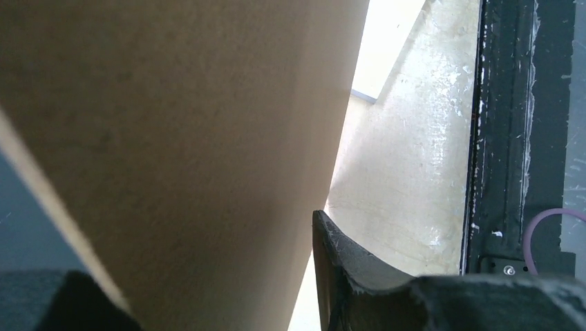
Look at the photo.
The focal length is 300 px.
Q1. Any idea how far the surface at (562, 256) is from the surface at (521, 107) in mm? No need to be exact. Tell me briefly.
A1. About 205 mm.

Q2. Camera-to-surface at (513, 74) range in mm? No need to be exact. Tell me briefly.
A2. About 410 mm.

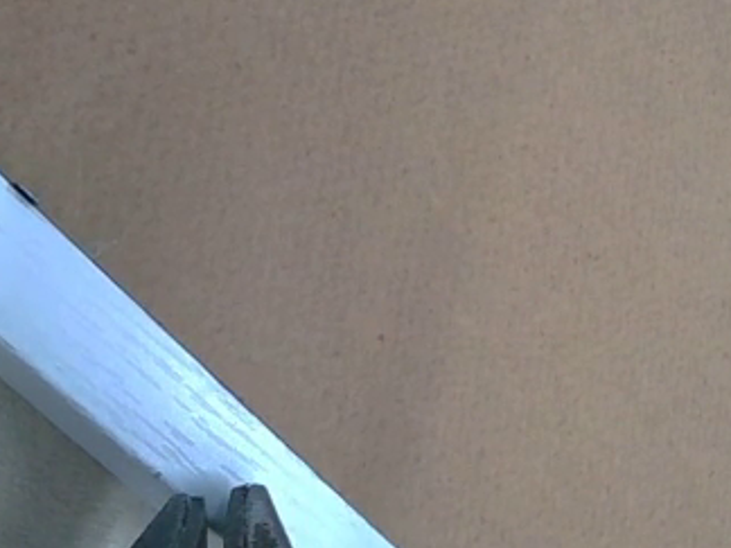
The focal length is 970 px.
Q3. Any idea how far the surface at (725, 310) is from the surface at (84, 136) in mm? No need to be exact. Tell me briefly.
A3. About 150 mm.

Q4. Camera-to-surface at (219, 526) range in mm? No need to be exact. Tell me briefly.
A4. About 144 mm.

